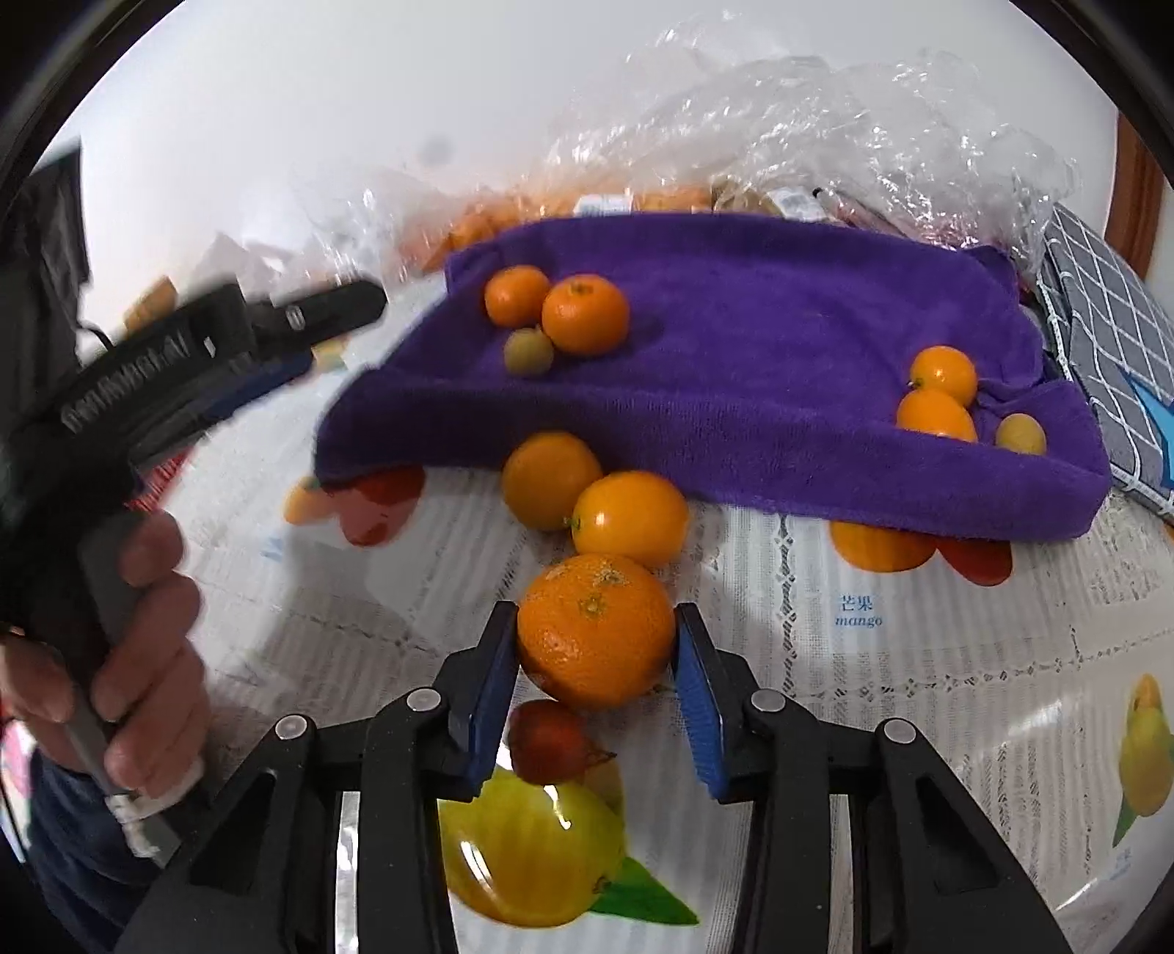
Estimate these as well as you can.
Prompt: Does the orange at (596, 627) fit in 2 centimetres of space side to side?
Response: No.

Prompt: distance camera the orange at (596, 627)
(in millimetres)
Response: The depth of the orange at (596, 627) is 98 millimetres.

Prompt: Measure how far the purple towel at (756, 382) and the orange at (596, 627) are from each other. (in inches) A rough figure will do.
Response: The actual distance between the purple towel at (756, 382) and the orange at (596, 627) is close to 5 inches.

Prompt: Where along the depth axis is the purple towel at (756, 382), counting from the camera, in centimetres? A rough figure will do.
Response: From the viewpoint of this photo, the purple towel at (756, 382) is 18 centimetres away.

